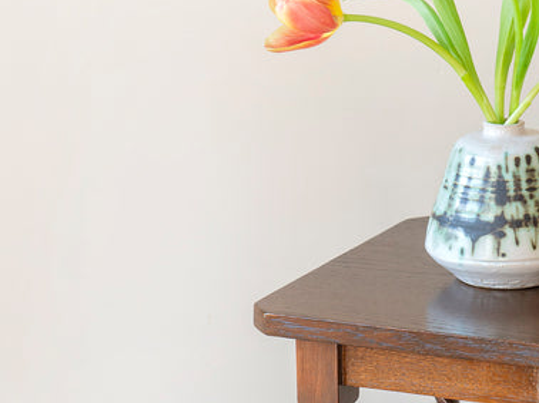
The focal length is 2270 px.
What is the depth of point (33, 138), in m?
2.067
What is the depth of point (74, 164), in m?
2.072
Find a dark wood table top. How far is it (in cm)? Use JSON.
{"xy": [506, 321], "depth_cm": 167.3}
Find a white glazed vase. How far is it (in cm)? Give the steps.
Pixel: (505, 210)
Opposite edges: (504, 289), (508, 124)
Size in the image = √((508 - 504)² + (289 - 124)²) = 165 px
True size ≈ 12.5 cm
Depth = focal length · true size / size in the image = 2270 · 12.5 / 165 = 172.0 cm
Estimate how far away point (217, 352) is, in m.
2.116
